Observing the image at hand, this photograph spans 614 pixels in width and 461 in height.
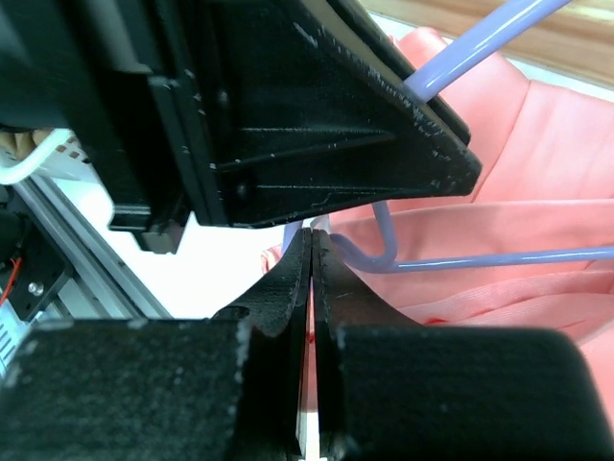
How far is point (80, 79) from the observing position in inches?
2.86

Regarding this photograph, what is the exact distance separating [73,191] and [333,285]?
46.1cm

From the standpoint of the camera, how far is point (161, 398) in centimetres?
3.4

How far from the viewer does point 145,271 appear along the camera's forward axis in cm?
35.2

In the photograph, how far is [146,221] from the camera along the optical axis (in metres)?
0.10

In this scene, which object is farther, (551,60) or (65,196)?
(65,196)

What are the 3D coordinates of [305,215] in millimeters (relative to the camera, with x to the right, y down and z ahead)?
(-1, 1, 108)

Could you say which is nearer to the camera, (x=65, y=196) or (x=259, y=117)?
(x=259, y=117)

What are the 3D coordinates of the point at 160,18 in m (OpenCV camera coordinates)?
(-0.028, -0.036, 0.070)

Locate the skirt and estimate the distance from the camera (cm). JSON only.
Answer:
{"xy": [555, 135], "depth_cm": 26.1}

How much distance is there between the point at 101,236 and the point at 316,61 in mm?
394

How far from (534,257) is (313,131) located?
214 mm

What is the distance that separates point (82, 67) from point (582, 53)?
0.967 ft

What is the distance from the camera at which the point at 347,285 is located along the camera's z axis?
0.301 ft

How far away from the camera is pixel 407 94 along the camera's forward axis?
3.54 inches

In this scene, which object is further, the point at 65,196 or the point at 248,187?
the point at 65,196

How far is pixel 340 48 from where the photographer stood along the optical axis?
0.258 feet

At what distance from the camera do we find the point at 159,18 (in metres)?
0.07
